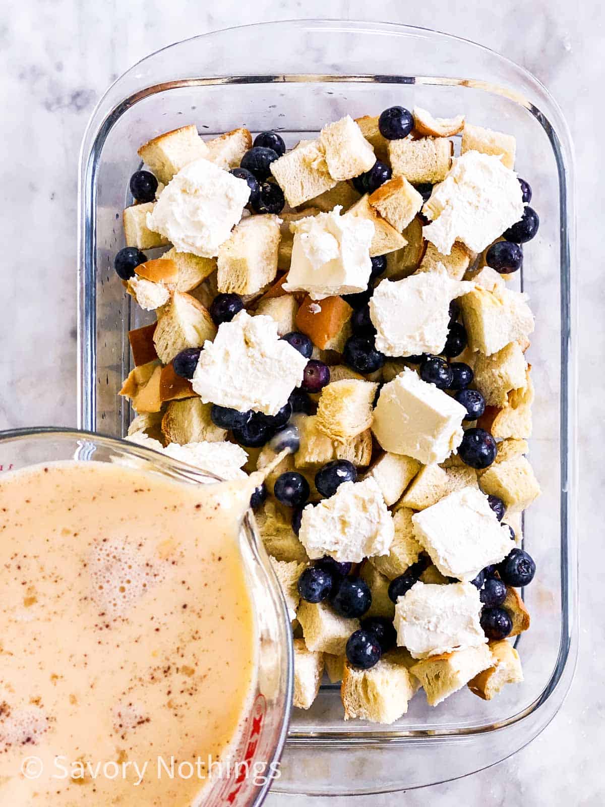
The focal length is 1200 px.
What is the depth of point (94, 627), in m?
0.477
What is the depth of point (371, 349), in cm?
53.9
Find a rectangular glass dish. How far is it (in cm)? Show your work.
Location: (299, 111)
Edges: (277, 26), (491, 761)
Apparent size = √((491 − 277)² + (761 − 26)²) = 766 px
Real size ≈ 36.4 cm
Distance = focal length × real size / apparent size = 1200 × 36.4 / 766 = 57.0 cm
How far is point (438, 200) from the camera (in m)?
0.532
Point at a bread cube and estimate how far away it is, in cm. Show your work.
Location: (450, 672)
Edges: (422, 685), (490, 653)
Apparent size = √((490 − 422)² + (685 − 653)²) = 75 px
Real size ≈ 3.3 cm
Distance = focal length × real size / apparent size = 1200 × 3.3 / 75 = 52.8 cm
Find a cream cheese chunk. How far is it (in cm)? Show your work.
Location: (248, 366)
Edges: (193, 373), (306, 359)
Apparent size = √((306 − 193)² + (373 − 359)²) = 114 px
Real size ≈ 5.0 cm
Distance = focal length × real size / apparent size = 1200 × 5.0 / 114 = 52.6 cm
